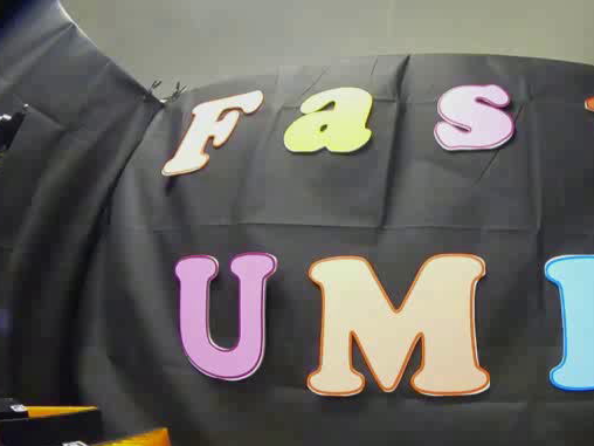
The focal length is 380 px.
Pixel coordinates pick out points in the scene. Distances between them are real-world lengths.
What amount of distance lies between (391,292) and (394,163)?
0.343m

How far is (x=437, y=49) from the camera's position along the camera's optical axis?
2290 millimetres

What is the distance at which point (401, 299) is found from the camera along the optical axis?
67.6 centimetres

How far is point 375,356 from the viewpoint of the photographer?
637 mm

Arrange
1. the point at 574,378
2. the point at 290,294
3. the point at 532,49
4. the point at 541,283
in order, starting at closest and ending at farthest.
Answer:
the point at 574,378 → the point at 541,283 → the point at 290,294 → the point at 532,49

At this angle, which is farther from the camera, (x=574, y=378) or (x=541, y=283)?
(x=541, y=283)

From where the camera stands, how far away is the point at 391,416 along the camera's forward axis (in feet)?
1.916

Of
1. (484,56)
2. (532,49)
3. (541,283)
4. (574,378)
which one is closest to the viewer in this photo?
(574,378)

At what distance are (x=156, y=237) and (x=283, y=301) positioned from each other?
0.379 meters

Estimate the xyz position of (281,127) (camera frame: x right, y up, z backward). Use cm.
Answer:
(-6.1, 28.0, -96.3)

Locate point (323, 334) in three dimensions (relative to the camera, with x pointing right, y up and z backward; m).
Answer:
(0.043, -0.236, -0.688)

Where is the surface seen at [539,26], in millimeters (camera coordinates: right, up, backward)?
(1352, 1657, -1869)

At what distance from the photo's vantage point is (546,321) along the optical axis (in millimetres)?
548

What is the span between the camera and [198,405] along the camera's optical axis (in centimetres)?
73.8

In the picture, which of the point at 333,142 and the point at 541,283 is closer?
the point at 541,283

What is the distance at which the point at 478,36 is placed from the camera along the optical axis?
82.78 inches

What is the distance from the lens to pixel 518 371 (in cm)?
52.4

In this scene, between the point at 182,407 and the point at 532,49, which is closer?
the point at 182,407

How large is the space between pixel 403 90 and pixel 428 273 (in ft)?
1.970

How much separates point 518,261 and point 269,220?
21.06 inches

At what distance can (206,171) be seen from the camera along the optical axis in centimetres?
93.6

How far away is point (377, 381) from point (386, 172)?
1.641ft

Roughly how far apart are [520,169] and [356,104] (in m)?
0.459
